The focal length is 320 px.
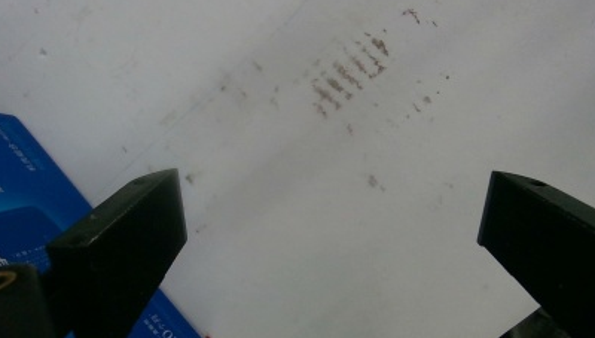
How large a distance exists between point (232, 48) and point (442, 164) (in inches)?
7.32

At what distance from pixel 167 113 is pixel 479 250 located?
0.269m

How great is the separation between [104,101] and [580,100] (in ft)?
1.211

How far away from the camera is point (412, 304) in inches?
10.08

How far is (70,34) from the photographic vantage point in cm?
25.6

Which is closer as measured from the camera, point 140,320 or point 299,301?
point 140,320

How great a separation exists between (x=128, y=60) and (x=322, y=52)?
0.153 m

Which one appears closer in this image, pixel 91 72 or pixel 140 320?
pixel 140 320

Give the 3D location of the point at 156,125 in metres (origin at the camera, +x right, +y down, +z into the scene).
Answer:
(-0.112, -0.034, 0.257)

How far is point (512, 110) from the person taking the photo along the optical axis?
245 millimetres

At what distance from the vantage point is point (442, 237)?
9.93 inches

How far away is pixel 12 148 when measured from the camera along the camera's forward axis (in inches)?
9.17

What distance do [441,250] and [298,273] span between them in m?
0.114

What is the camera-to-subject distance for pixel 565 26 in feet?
0.786

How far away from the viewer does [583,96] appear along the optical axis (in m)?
0.242

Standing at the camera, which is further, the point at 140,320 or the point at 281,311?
the point at 281,311

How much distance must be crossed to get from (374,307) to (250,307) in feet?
0.327

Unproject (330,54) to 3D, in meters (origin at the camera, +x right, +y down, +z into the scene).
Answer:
(0.026, -0.088, 0.248)

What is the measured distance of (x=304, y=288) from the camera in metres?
0.259

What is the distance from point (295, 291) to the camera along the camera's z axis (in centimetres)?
25.9

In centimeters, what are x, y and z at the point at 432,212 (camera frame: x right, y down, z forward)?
(10.5, 3.4, 25.1)
